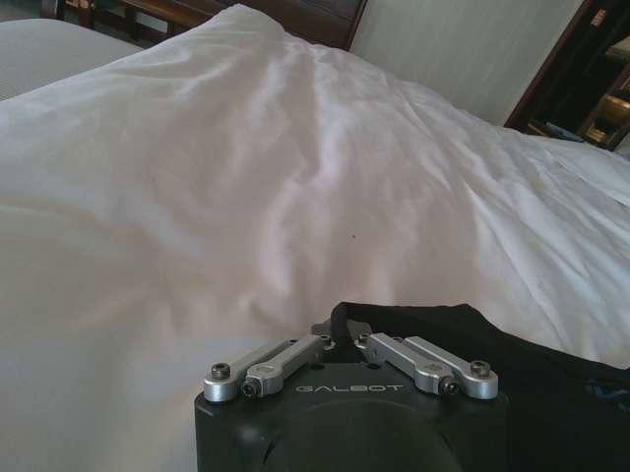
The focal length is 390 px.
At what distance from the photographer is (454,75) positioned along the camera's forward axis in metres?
3.12

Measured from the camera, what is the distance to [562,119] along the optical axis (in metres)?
3.09

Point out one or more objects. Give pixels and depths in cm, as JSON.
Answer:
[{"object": "black fabric", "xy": [464, 329], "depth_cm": 26.8}]

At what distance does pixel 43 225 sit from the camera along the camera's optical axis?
18.6 cm

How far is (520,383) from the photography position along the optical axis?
0.24 metres

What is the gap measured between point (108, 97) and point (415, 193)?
1.029 feet

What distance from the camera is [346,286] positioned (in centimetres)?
27.2

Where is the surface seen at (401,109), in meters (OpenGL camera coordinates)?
(0.168, 0.264, -0.776)

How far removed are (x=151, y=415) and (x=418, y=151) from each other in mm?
503

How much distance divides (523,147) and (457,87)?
2.31 m

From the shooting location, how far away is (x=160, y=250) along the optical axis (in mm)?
224

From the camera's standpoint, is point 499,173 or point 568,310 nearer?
point 568,310

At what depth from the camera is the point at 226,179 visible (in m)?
0.31

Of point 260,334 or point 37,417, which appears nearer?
point 37,417

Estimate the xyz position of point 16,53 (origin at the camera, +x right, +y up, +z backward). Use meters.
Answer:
(-0.625, 0.391, -0.801)

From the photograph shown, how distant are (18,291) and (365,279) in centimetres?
20.5

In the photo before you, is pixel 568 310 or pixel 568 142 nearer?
pixel 568 310

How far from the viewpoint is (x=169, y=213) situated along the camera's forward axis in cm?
25.0
